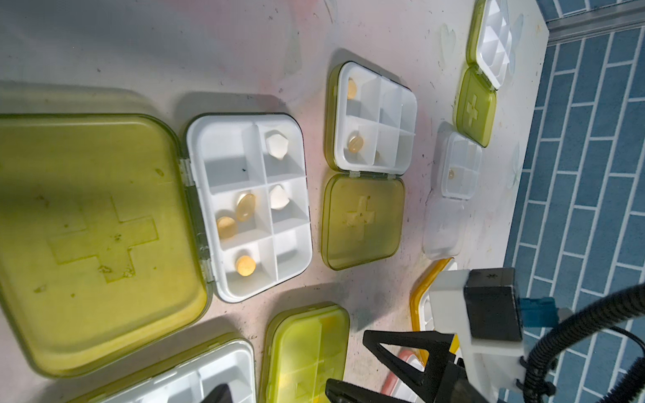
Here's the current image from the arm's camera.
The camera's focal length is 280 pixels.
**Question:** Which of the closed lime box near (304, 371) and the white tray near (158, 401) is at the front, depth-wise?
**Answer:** The white tray

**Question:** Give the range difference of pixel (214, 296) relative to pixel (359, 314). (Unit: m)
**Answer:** -0.092 m

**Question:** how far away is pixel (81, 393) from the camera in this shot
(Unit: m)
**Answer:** 0.131 m

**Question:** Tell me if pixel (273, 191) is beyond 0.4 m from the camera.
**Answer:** No

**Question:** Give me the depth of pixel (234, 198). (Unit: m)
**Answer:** 0.153 m

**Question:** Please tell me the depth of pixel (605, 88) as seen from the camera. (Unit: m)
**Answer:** 0.525 m

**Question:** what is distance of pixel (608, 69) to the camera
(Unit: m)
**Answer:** 0.523 m

